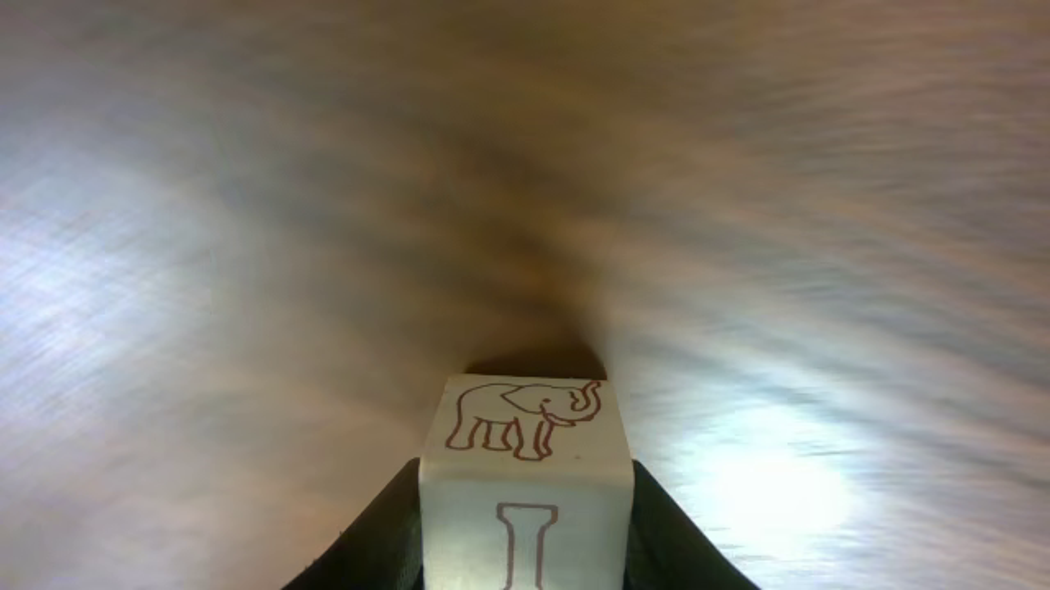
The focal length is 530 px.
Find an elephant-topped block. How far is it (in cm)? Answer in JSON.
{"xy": [527, 472], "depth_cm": 7.6}
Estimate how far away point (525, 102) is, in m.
0.084
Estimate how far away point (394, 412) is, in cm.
10.8
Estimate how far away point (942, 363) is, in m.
0.095
